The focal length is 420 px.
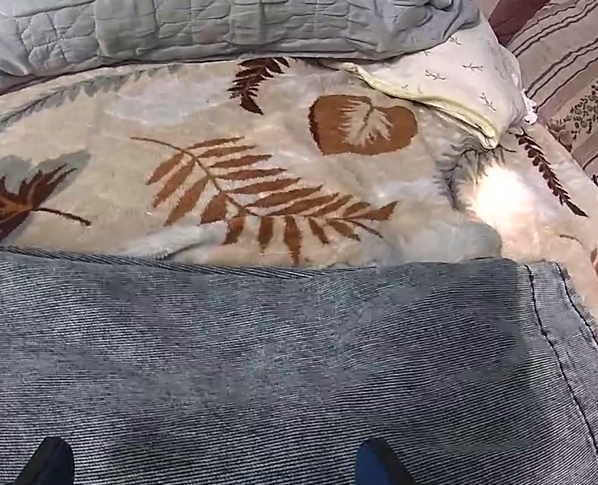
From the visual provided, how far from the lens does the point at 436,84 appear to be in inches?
17.62

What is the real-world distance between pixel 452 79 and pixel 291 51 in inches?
7.36

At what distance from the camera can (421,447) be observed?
0.14 meters

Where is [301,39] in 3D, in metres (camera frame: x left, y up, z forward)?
(-0.014, 0.237, 0.448)

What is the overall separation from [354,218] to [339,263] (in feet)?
0.15

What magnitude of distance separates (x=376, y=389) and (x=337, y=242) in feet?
0.31

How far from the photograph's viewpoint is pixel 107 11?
0.34 metres

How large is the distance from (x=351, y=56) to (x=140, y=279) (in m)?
0.42

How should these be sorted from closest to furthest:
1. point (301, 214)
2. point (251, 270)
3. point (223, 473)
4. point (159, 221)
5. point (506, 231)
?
point (223, 473), point (251, 270), point (159, 221), point (301, 214), point (506, 231)

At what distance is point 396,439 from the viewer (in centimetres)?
13.9

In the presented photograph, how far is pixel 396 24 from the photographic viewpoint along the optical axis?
1.425 feet

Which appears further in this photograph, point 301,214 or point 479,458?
point 301,214

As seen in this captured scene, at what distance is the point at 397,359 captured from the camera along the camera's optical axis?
0.17m

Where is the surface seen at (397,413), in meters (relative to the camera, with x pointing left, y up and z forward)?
(-0.040, -0.064, 0.150)

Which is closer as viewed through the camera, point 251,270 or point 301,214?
point 251,270

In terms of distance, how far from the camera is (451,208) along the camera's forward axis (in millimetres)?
271

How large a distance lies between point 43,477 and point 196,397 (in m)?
0.07

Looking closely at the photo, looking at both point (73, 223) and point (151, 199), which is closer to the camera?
point (73, 223)

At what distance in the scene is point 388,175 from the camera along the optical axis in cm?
32.6

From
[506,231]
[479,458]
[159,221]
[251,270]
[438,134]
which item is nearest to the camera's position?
[479,458]

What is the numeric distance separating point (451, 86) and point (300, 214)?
307 millimetres

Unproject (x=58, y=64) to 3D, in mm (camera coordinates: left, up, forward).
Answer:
(233, 202, 360)

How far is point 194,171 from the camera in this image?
0.27 meters
